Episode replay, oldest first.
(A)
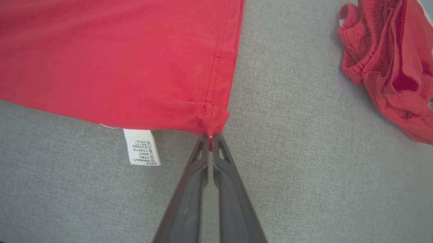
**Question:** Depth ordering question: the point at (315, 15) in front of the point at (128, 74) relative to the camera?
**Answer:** No.

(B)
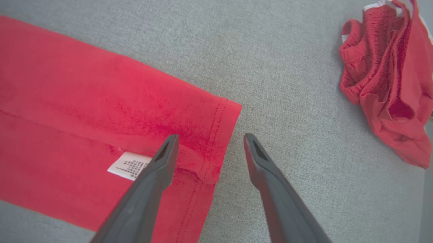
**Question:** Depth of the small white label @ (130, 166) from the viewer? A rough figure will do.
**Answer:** About 12 cm from the camera.

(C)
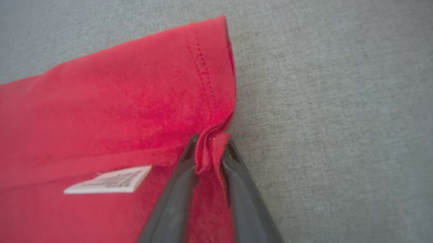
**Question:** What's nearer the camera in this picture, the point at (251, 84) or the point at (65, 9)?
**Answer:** The point at (251, 84), it seems.

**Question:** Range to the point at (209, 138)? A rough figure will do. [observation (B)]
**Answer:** Roughly 15 cm from the viewpoint.

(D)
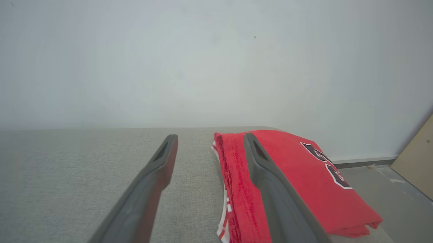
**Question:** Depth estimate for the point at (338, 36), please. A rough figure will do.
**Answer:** 48 cm or so.

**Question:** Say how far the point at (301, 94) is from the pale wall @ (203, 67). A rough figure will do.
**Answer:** Around 34 cm, point to point.

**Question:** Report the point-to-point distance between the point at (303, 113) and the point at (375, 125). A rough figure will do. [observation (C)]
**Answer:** That's roughly 4 cm.

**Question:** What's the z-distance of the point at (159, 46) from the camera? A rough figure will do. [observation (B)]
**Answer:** Roughly 16 cm.

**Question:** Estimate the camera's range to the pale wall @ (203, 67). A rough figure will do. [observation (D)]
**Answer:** It's about 46 cm away.

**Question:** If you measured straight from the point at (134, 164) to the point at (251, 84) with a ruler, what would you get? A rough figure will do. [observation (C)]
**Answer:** Around 9 cm.

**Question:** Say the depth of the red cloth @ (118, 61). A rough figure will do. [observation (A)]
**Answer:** Approximately 15 cm.

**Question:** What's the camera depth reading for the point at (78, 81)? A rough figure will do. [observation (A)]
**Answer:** I'd estimate 14 cm.

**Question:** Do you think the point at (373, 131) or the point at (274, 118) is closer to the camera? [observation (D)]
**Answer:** The point at (274, 118), it seems.

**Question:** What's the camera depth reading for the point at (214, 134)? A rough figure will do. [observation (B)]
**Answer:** I'd say 15 cm.

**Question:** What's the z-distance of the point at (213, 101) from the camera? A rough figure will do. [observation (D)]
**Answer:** It's about 52 cm away.

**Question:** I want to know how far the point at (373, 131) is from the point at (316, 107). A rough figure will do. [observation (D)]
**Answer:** Around 36 cm.

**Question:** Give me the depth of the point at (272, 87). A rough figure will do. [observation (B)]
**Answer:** The point at (272, 87) sits about 18 cm away.

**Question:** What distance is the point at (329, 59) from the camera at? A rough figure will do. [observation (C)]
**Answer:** 10 cm from the camera.

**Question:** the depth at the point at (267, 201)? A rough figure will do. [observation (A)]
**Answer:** Roughly 16 cm from the viewpoint.

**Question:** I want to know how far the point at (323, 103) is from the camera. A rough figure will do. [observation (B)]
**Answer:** Maybe 19 cm.

